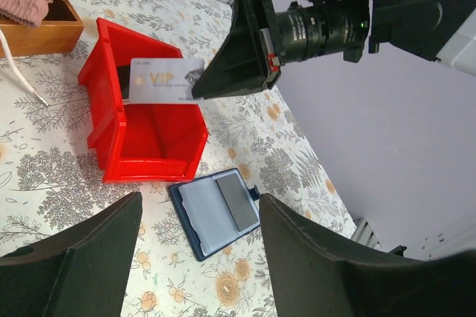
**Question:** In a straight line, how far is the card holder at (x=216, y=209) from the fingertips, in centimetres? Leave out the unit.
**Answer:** 25.8

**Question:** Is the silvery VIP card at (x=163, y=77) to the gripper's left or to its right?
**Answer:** left

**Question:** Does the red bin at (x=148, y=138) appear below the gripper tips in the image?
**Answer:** no

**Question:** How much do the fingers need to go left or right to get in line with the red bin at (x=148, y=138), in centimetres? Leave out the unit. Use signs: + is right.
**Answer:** -7.5

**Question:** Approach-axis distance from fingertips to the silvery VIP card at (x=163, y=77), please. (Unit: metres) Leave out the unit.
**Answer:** 0.202

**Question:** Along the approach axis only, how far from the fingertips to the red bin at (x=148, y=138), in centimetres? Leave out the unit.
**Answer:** 19.1

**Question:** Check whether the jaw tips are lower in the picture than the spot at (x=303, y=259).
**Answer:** no

